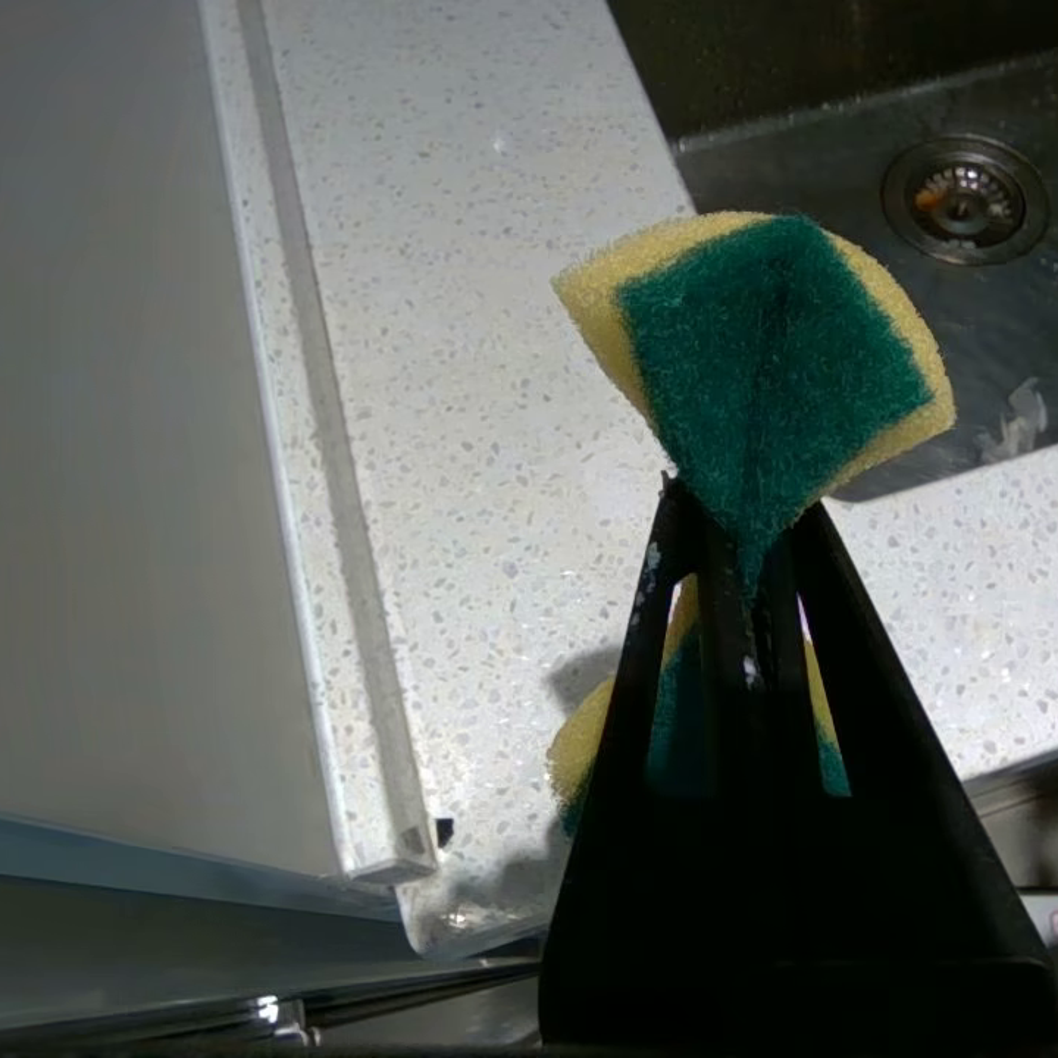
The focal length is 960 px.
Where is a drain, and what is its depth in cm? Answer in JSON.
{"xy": [964, 193], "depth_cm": 65.4}
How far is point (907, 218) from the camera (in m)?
0.648
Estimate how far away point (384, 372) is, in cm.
32.3
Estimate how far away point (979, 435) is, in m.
0.570
